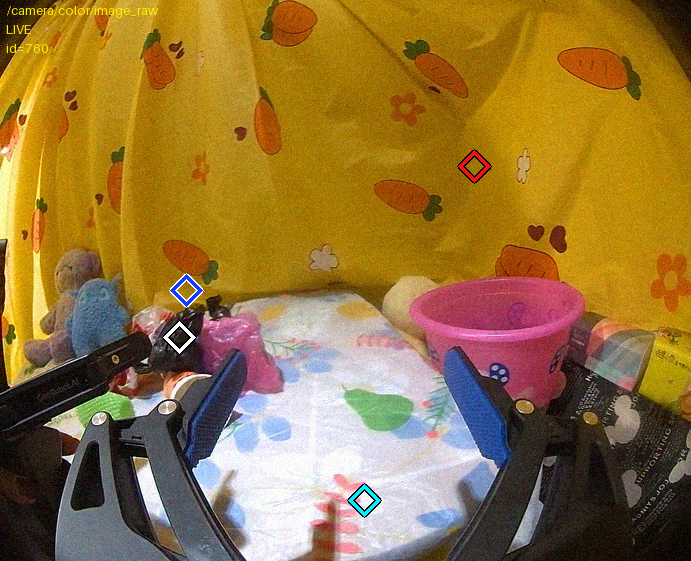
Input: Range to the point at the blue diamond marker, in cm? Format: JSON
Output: {"result_cm": 60.8}
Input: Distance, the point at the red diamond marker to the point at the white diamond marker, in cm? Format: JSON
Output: {"result_cm": 67.5}
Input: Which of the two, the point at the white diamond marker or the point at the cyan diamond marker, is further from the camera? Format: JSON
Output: {"result": "point at the white diamond marker"}
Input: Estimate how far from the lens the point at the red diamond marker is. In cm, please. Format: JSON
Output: {"result_cm": 54.4}
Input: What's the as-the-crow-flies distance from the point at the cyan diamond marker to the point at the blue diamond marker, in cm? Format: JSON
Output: {"result_cm": 63.9}
